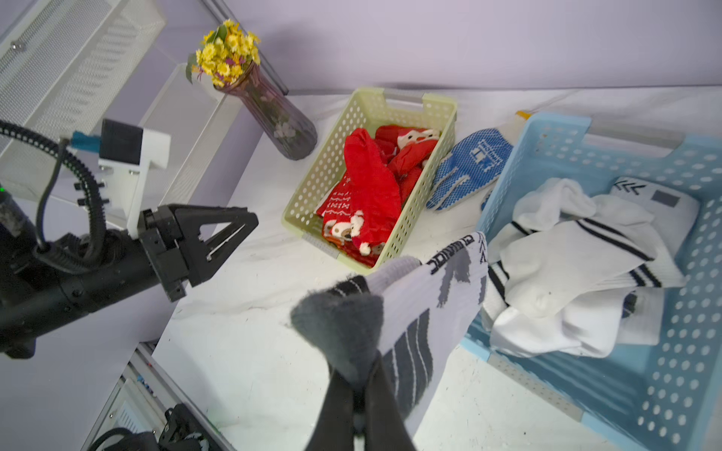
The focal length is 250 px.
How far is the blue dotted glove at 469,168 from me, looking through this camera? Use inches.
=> ~16.9 inches
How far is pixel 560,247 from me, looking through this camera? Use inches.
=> ~11.3 inches
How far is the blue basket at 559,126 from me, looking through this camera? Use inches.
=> ~12.8 inches
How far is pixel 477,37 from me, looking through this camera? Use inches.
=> ~16.8 inches
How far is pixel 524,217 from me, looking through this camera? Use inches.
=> ~12.5 inches
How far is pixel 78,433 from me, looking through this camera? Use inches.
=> ~21.8 inches
